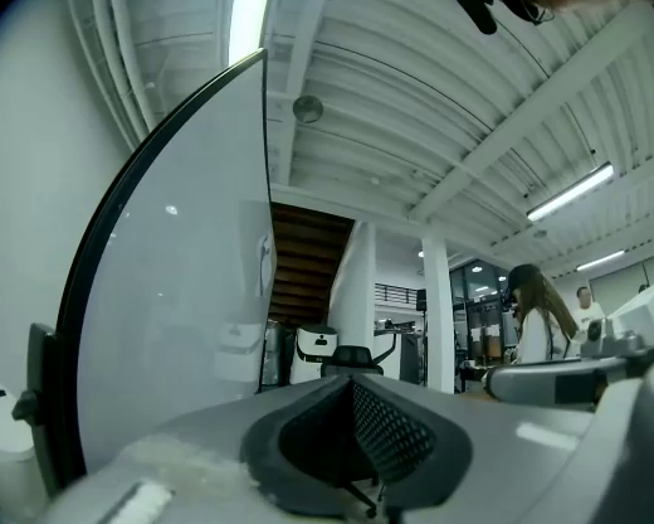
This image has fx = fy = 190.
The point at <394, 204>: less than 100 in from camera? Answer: Yes.
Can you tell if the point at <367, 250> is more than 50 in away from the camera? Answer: Yes.
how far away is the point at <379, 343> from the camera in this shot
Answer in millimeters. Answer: Approximately 2017 mm.
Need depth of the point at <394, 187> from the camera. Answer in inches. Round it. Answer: Approximately 77 in.
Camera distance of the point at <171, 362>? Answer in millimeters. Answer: Approximately 251 mm.
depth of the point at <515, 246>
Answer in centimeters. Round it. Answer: Approximately 229 cm.
